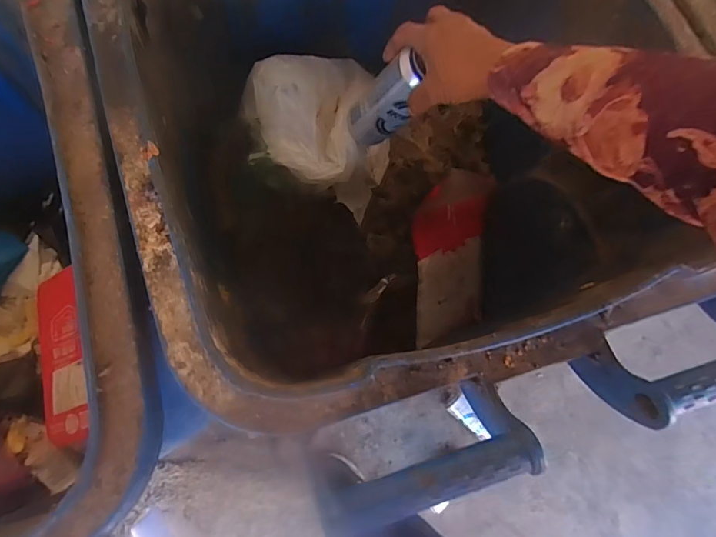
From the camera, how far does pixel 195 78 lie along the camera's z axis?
0.638 meters

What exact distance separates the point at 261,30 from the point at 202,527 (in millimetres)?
1107

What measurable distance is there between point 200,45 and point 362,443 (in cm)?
101.5

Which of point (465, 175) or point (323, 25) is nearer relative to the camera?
point (323, 25)

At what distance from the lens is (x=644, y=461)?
1.244 m

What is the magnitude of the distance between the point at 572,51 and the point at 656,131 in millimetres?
98

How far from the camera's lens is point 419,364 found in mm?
339

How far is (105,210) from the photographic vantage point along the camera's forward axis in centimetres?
34.7

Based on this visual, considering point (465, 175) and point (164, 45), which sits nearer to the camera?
point (164, 45)

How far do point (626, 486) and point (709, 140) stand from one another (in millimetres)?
1272

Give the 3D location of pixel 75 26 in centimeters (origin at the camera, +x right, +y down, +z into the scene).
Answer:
(-26.8, -23.0, 39.7)

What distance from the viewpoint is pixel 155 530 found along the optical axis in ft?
2.234

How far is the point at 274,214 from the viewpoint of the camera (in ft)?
2.527

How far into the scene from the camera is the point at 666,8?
46.6cm

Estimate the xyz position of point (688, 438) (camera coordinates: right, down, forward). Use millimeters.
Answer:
(800, 417, 1183)

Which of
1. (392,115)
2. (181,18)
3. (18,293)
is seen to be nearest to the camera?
(392,115)

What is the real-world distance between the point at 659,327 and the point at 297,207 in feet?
3.724

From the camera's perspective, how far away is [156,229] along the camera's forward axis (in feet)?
1.128

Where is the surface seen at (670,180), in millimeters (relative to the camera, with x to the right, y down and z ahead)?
(197, -56, 308)

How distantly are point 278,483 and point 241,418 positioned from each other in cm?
91.2

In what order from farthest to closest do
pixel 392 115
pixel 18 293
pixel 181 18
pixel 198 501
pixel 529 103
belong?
pixel 198 501 > pixel 18 293 > pixel 181 18 > pixel 392 115 > pixel 529 103

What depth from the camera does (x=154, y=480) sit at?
1.104m

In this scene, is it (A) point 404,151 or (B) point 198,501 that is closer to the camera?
(A) point 404,151
